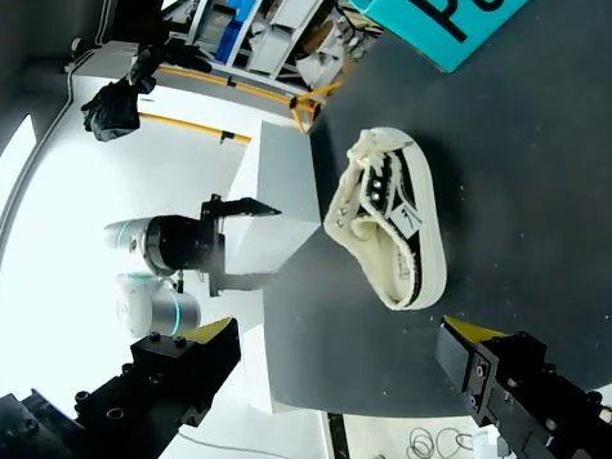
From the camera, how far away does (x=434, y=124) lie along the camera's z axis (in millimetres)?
321

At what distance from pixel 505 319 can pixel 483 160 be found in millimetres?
172

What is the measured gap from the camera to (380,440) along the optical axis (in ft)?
3.874

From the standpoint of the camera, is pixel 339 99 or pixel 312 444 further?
pixel 312 444

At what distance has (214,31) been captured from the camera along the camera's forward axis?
2.452 metres

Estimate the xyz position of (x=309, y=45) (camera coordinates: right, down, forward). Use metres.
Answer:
(-0.018, -1.703, 2.125)

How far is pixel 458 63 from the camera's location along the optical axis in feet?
0.914

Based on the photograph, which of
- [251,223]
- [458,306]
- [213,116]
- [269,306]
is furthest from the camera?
[213,116]

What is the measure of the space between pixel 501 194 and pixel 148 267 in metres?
0.456

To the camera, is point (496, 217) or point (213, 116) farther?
point (213, 116)

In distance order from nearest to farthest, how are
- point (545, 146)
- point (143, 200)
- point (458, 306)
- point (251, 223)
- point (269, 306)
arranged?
point (545, 146), point (458, 306), point (251, 223), point (269, 306), point (143, 200)

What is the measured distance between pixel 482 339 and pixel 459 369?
16 mm

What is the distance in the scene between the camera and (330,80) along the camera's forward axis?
2.284m

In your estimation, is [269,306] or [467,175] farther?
[269,306]

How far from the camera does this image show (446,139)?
300 mm

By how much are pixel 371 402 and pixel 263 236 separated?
393 millimetres

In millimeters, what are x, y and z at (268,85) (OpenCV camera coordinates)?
(-388, -1350, 2317)

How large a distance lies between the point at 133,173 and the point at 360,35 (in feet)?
5.934

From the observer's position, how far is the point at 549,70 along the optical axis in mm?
161

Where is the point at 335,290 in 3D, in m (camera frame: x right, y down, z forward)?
(0.052, 0.109, 0.478)

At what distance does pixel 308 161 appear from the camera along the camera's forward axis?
654 mm

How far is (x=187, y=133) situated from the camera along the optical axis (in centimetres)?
202.5

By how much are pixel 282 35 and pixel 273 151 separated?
6.094ft
